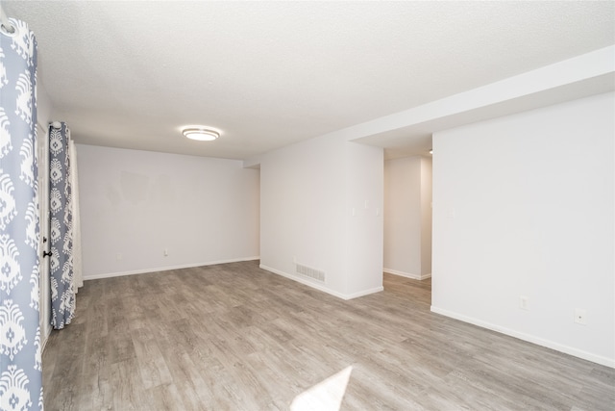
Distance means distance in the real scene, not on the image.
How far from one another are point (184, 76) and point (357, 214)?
2.84 m

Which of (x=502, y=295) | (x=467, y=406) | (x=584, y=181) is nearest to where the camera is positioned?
(x=467, y=406)

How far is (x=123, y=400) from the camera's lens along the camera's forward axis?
1953 mm

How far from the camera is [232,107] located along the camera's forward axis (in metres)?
3.21

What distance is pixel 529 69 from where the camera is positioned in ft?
7.57

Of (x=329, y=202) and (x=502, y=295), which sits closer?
(x=502, y=295)

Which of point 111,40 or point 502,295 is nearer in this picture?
point 111,40

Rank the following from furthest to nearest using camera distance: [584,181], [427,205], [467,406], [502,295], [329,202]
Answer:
[427,205] > [329,202] > [502,295] > [584,181] > [467,406]

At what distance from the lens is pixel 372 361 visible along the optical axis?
8.03 ft

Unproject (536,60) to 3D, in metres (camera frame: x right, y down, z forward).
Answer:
(1.73, -1.10, 2.15)

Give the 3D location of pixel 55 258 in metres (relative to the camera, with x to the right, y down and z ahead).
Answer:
(-2.69, 0.56, 3.04)

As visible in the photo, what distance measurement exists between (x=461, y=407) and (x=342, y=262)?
2390 millimetres

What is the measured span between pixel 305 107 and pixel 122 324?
3.19 metres

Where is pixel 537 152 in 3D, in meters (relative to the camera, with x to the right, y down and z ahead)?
(2.24, -0.51, 2.77)

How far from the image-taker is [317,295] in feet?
14.1

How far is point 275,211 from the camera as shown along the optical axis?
5.64 m

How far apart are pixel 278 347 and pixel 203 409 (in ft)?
3.01

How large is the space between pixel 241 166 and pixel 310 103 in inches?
165

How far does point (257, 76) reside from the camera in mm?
2434

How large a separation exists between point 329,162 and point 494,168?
216 centimetres

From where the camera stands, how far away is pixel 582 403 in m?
1.93

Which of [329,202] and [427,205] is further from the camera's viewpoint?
[427,205]

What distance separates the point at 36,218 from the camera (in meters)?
1.31
